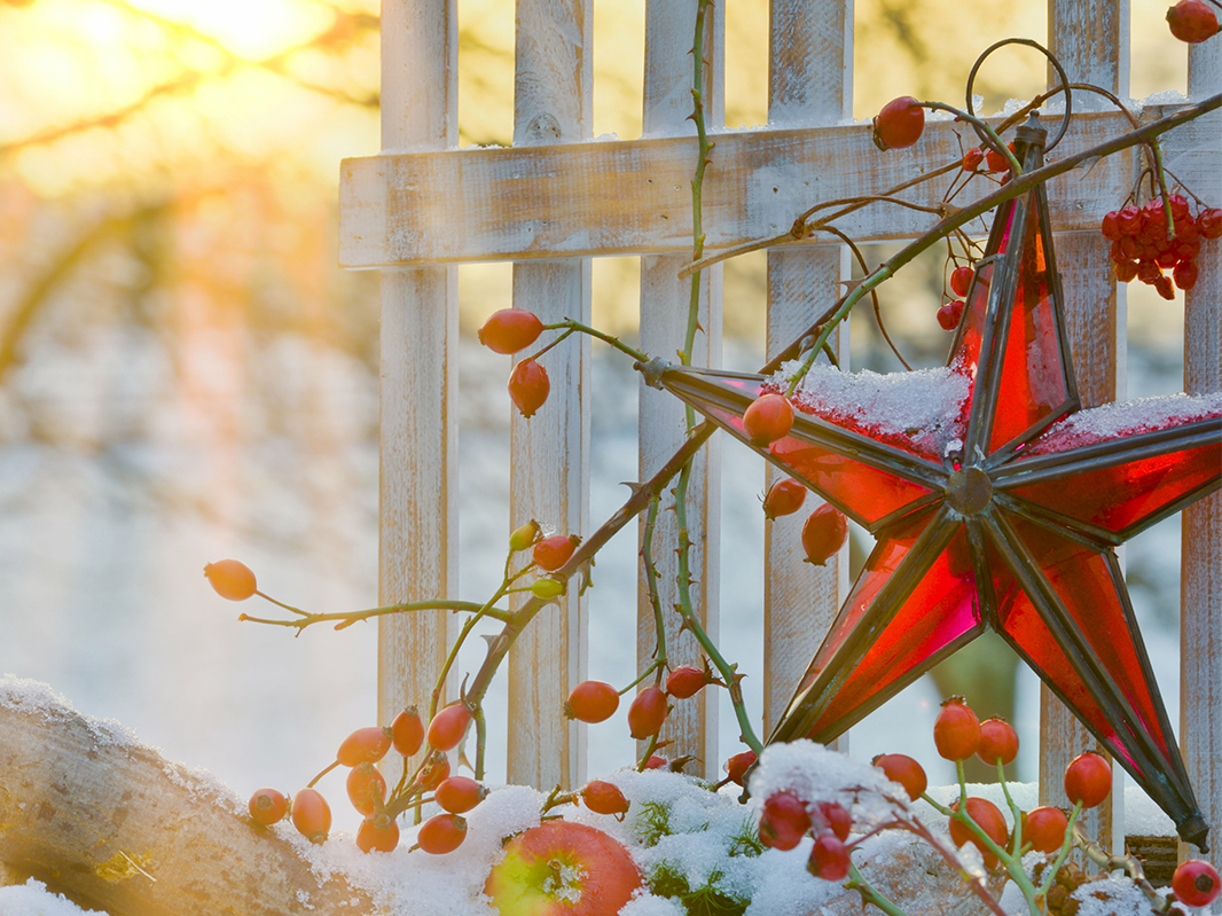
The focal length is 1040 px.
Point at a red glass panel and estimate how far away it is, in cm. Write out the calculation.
Pixel: (1097, 633)
Edges: (1020, 519), (1166, 753)
Apparent span = sqrt((1166 - 1020)^2 + (753 - 519)^2) = 276 px
Real span ≈ 9.0 cm
Distance from the camera = focal length * real span / apparent span = 1040 * 9.0 / 276 = 33.9 cm
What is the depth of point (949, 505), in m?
0.319
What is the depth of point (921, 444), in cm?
33.1
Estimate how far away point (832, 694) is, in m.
0.333
